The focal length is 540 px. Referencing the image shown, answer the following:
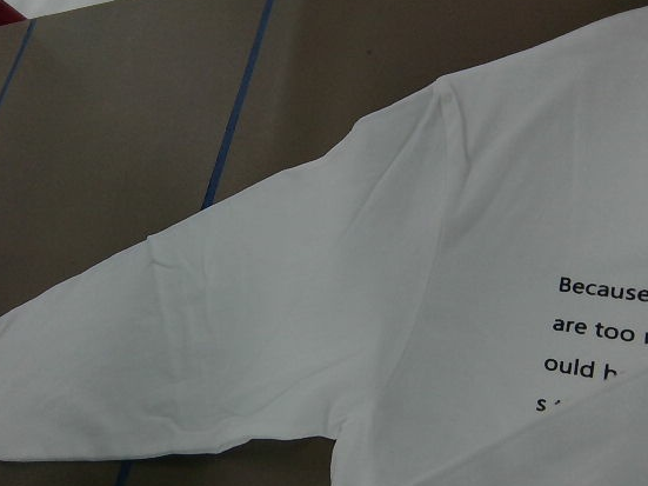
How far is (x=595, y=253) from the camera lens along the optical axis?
0.310 meters

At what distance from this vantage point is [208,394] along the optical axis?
395 mm

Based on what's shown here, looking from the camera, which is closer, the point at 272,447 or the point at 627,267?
the point at 627,267

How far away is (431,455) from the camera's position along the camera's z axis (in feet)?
1.008

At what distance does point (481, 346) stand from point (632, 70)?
0.196m

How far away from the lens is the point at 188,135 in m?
0.509

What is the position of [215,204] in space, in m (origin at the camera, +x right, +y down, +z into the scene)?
(-0.091, -0.033, 0.460)

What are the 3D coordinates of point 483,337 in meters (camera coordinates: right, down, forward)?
(0.095, 0.056, 0.320)

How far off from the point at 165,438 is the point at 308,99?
0.289 meters

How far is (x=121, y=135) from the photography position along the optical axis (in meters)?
0.555

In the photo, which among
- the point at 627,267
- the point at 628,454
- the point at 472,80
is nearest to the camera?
the point at 628,454

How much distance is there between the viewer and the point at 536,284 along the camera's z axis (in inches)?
12.51

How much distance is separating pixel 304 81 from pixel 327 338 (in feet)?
0.741

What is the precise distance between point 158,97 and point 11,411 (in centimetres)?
32.3

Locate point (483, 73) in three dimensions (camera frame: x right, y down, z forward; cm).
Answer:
(11.3, -11.9, 38.5)

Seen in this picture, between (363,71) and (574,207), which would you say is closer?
(574,207)

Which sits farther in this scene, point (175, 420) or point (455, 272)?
point (175, 420)

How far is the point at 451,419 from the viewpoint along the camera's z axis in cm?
31.0

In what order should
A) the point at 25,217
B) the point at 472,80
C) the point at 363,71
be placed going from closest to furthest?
the point at 472,80 < the point at 363,71 < the point at 25,217

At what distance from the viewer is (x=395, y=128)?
15.81 inches

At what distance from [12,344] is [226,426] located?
267mm

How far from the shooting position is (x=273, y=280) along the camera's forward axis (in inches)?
15.96

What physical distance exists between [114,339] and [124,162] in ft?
0.592
